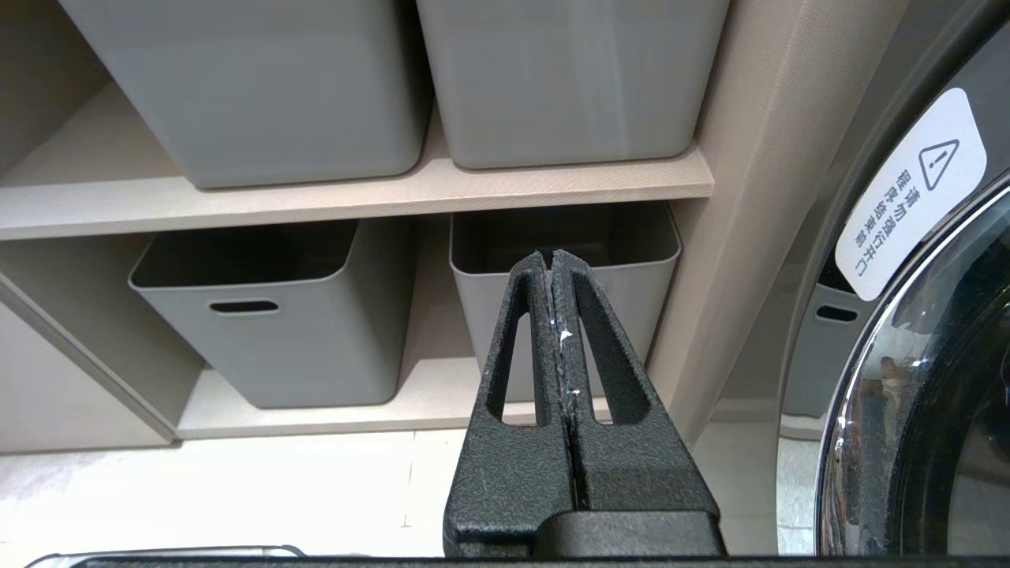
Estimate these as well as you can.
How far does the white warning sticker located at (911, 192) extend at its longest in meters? Approximately 0.091m
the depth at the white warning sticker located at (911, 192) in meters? Approximately 0.221m
